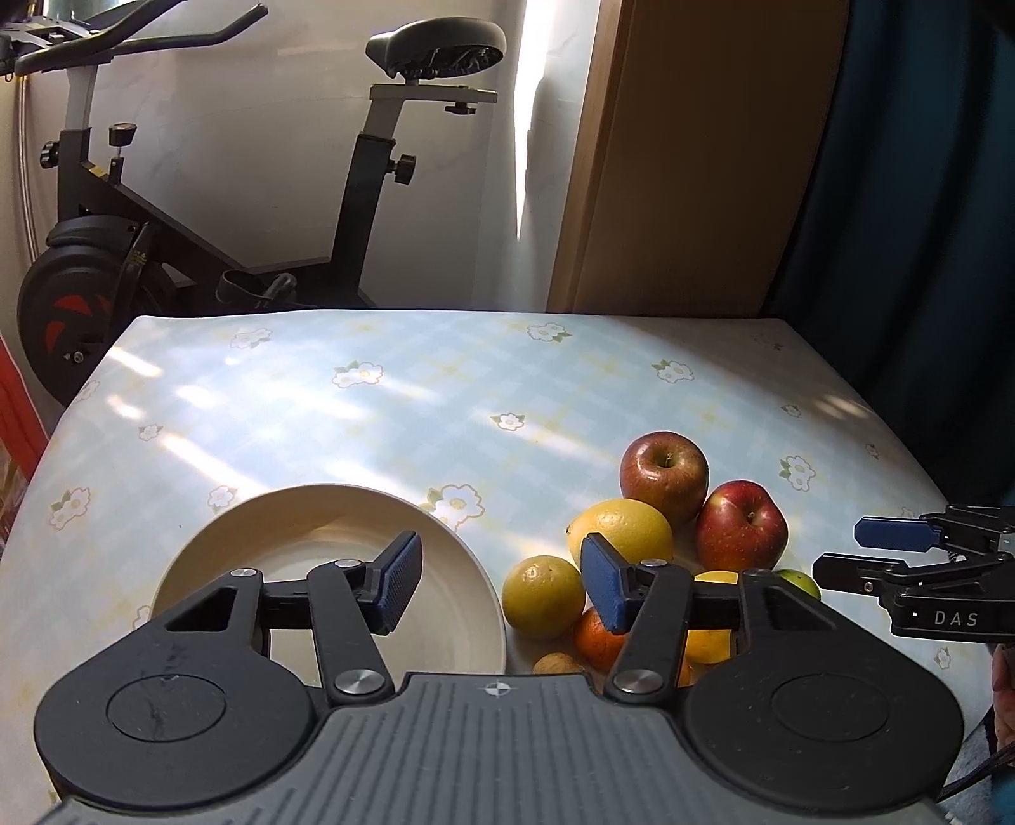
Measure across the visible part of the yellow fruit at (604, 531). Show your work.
True span ~ 6.0 cm
Opposite edges: (566, 533), (670, 529)
Span in the image = sqrt((670 - 566)**2 + (533 - 529)**2) = 104 px
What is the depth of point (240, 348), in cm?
41.5
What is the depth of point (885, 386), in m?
0.485
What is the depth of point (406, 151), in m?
0.893
